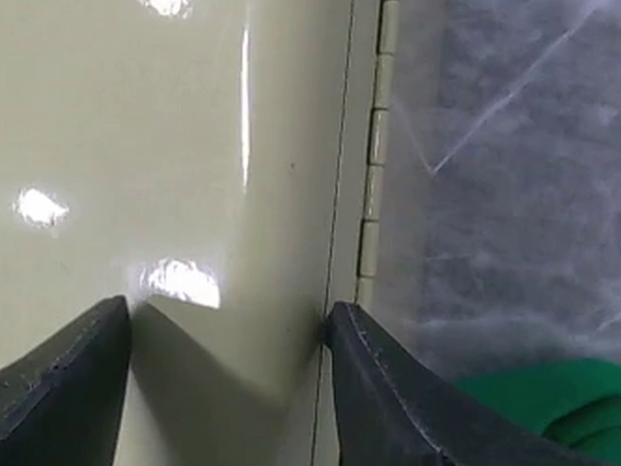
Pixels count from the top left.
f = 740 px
If I drew a straight line from pixel (498, 248) to pixel (69, 453), how long would it be? Use cm. Number only. 25.5
quick q: pixel (69, 453) farther from cam than pixel (15, 260)? (Y/N) N
camera distance: pixel (590, 245) less than pixel (293, 267)? (Y/N) N
At what distance from the camera does pixel (498, 248) appear? Use cm. Number only. 32.7
I'm trying to figure out if pixel (539, 370) or pixel (247, 375) is closer to the camera. Which? pixel (247, 375)
What distance separates pixel (293, 267) from pixel (15, 260)? Use cm. Number only. 6.6
